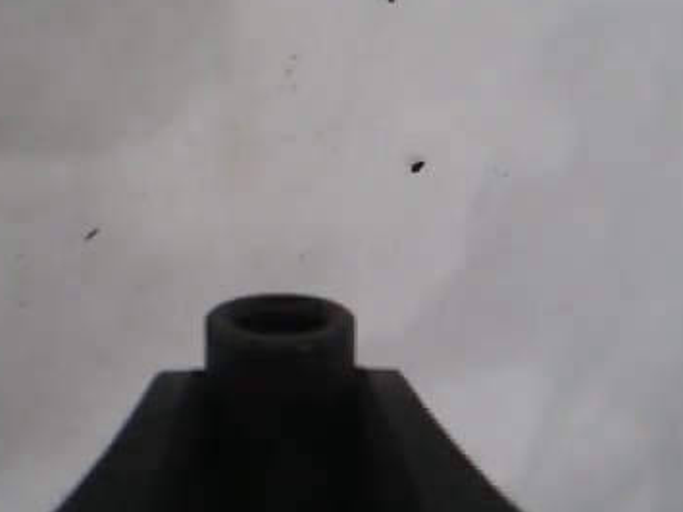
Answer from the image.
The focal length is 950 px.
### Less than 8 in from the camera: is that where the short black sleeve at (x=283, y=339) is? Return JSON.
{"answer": true}

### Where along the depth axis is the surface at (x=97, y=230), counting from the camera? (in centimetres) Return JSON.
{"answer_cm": 17.4}

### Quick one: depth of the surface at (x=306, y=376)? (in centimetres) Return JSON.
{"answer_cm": 10.7}

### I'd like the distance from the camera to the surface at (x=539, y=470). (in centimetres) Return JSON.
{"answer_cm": 37.5}

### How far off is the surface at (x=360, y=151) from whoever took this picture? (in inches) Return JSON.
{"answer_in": 8.6}

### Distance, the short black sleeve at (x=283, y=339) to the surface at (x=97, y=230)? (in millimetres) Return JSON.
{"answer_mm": 78}

